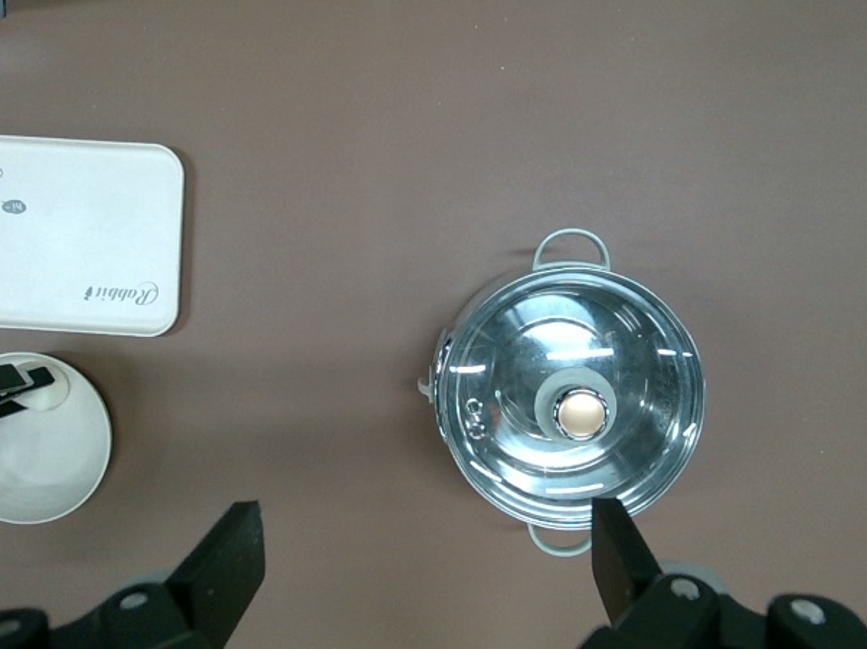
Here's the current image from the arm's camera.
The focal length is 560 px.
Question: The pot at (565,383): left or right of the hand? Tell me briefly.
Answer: That's right.

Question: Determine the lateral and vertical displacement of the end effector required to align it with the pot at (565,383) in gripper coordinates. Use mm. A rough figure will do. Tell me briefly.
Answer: Move 101 mm to the right and 44 mm down.

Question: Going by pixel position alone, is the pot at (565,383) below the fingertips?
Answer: No.

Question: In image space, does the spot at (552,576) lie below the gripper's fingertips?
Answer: Yes.

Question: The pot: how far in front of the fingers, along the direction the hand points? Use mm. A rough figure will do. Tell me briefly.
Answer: 313 mm in the pointing direction.

